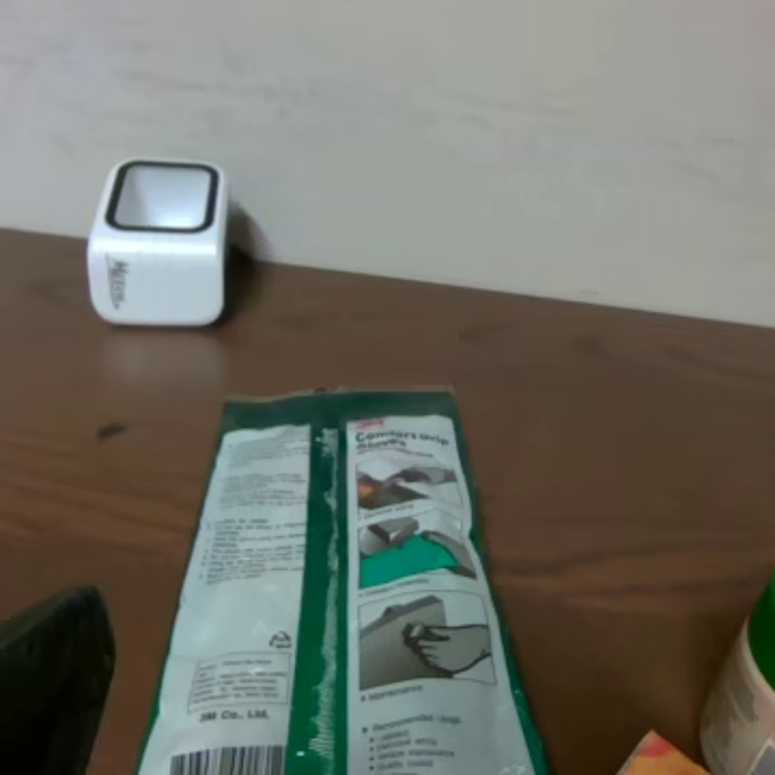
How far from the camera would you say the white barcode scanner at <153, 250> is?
About 473 millimetres.

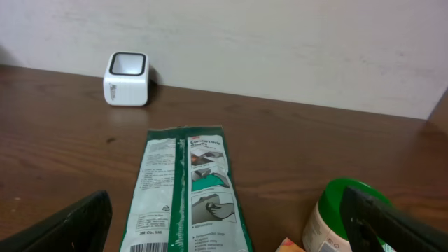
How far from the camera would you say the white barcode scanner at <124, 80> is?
About 472 millimetres.

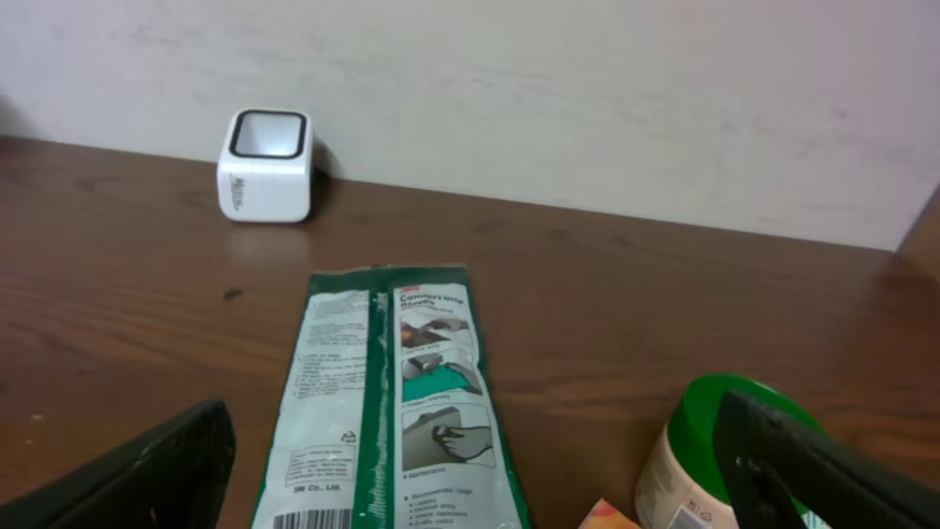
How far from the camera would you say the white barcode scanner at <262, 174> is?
About 473 millimetres.

